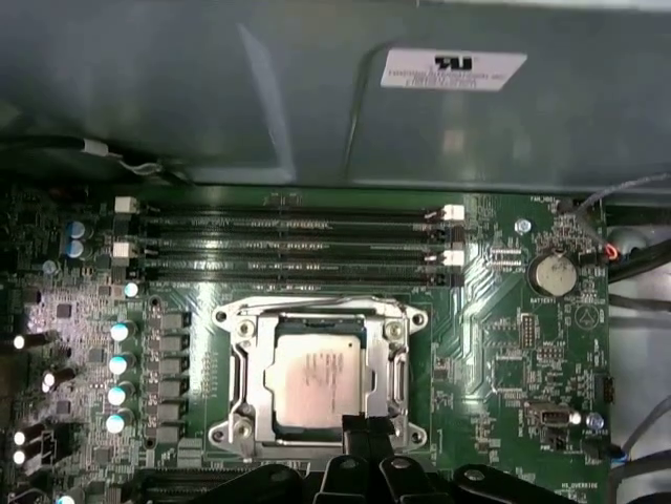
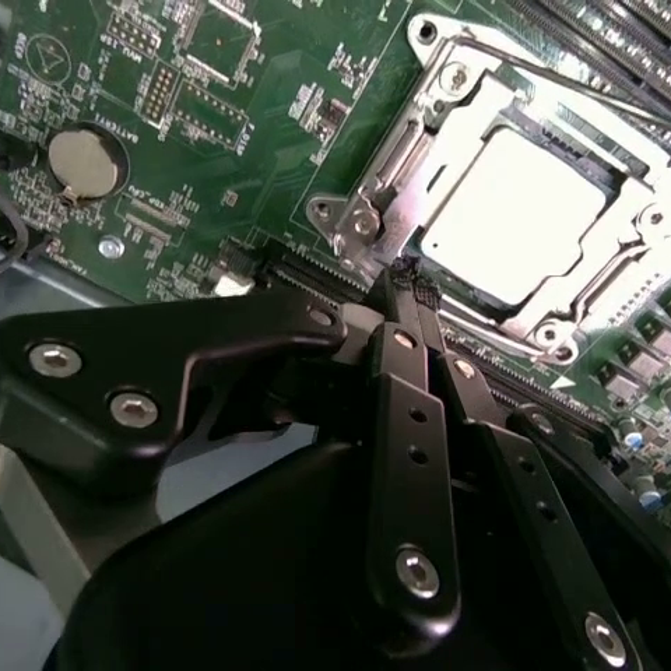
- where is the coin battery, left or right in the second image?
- left
